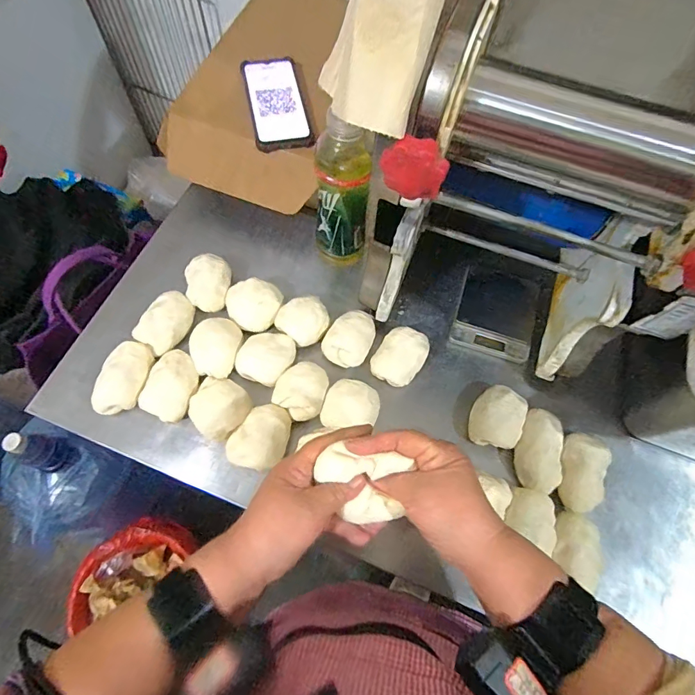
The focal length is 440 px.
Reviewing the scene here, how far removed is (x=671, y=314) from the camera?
37.7 centimetres

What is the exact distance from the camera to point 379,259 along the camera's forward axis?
51.1 centimetres

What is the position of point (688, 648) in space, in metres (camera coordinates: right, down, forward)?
(0.353, 0.312, 0.454)

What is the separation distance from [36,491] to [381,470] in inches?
33.48

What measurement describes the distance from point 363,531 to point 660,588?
1.230 feet

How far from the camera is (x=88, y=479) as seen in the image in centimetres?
86.5

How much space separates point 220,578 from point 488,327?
453mm

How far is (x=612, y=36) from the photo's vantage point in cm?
34.6

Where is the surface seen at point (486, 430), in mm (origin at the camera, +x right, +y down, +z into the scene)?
(164, 98, 519)

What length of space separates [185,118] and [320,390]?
0.430m

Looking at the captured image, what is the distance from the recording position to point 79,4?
37.36 inches

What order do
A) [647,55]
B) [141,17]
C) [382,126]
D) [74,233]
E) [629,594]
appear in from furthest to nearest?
[141,17] > [74,233] > [629,594] > [647,55] > [382,126]

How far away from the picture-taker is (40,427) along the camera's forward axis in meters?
0.958

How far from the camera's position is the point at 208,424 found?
491mm

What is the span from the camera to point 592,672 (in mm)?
262

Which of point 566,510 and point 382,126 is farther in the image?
point 566,510

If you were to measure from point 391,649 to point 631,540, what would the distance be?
34.2 cm

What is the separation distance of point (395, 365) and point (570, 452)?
22.5 cm

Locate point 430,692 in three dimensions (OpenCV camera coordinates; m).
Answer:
(0.057, 0.239, 0.304)

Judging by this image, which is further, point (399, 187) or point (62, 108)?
point (62, 108)

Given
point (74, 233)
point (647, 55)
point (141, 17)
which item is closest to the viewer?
point (647, 55)

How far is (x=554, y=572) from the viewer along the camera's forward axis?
0.298m

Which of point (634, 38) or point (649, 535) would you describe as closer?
point (634, 38)
